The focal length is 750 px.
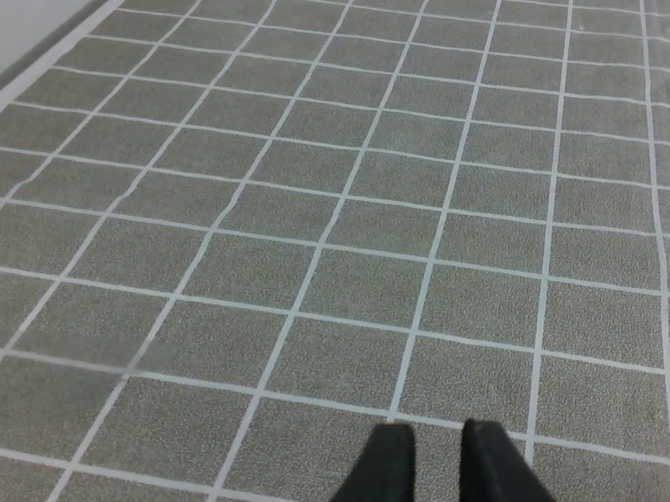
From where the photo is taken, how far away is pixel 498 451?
101 millimetres

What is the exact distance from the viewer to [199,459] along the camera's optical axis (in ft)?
0.85

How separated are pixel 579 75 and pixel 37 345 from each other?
333mm

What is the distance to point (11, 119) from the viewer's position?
430 mm

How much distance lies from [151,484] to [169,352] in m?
0.06

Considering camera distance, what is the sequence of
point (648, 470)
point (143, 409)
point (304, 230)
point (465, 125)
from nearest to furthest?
1. point (648, 470)
2. point (143, 409)
3. point (304, 230)
4. point (465, 125)

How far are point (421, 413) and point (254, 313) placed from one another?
0.274ft

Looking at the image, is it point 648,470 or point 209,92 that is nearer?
point 648,470

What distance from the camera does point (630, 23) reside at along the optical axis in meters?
0.50

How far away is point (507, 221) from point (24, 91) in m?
0.29

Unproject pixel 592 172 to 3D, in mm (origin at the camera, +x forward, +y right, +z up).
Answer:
(375, 131, 40)

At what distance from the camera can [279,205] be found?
0.36 metres

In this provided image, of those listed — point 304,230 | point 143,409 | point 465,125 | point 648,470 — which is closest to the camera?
point 648,470

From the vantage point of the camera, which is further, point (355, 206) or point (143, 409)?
point (355, 206)

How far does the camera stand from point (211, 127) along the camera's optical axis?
41.8cm

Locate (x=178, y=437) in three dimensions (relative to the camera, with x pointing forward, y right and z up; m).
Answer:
(0.266, -0.054, -0.065)

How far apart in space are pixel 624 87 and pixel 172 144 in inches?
10.29

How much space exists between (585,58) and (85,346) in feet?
1.12

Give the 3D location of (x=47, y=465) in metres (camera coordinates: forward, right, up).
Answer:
(0.260, -0.095, -0.072)

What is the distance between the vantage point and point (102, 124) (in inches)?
16.64

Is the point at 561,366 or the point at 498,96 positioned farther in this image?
the point at 498,96

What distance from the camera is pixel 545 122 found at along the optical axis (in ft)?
1.35

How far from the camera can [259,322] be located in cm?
30.6
